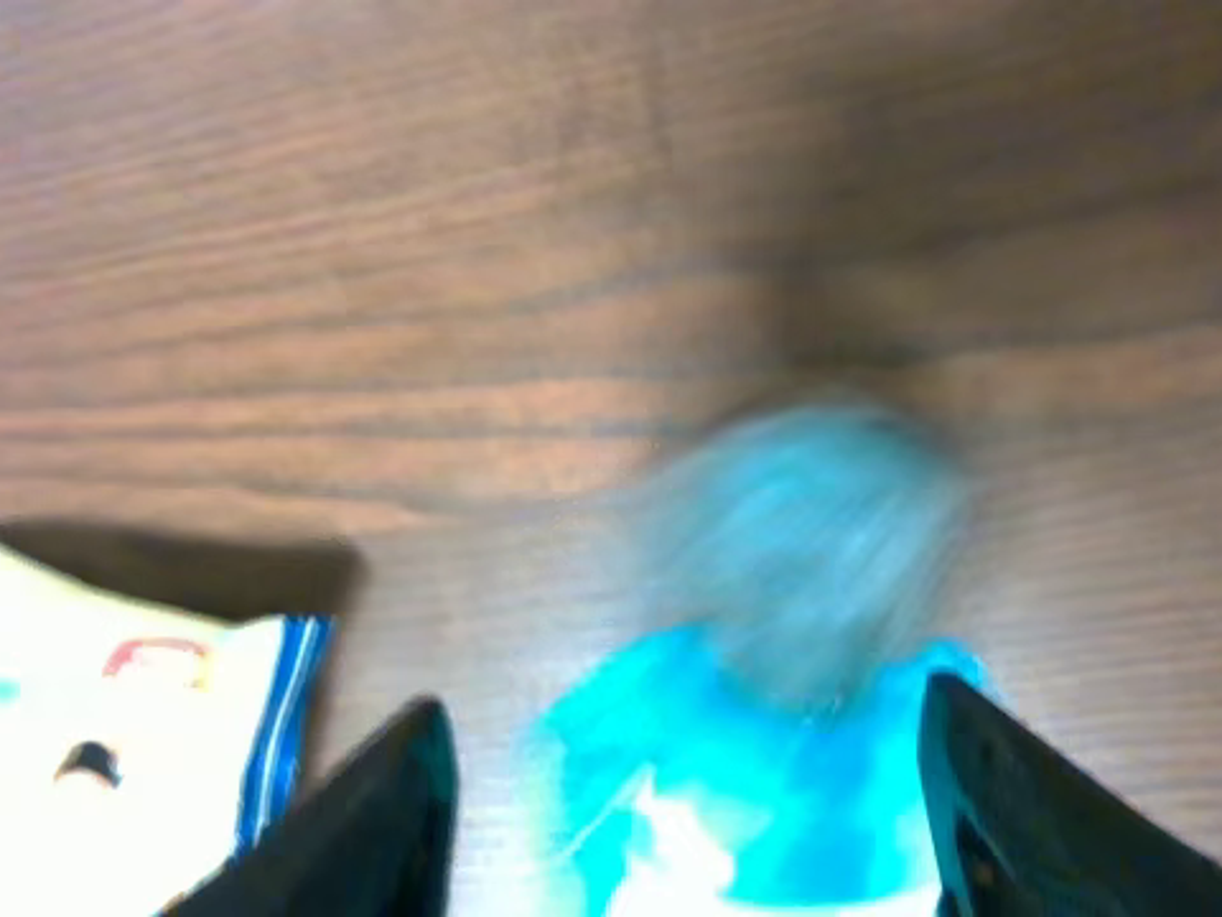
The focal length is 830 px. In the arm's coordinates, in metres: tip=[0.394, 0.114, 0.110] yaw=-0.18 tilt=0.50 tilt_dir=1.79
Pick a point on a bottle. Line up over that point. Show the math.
Bottle: at (775, 648)
Going straight down, the gripper lands at: (762, 608)
Gap right in the picture ≈ 0.004 m
Gap up in the picture ≈ -0.009 m
Picture right, in the arm's axes = (cos(yaw), sin(yaw)) = (cos(-0.18), sin(-0.18)) = (0.984, -0.179)
Picture up, in the arm's axes = (-sin(yaw), cos(yaw)) = (0.179, 0.984)
Move = gap right * picture right + gap up * picture up = 0.004 * (0.984, -0.179) + (-0.009) * (0.179, 0.984) = (0.002, -0.010) m
Goal = tip + move = (0.394, 0.114) + (0.002, -0.010) = (0.396, 0.104) m
Distance to move = sqrt(0.002^2 + (-0.010)^2) = 0.010 m
Lined up already (within 0.02 m)? 0.010 < 0.02, so yes
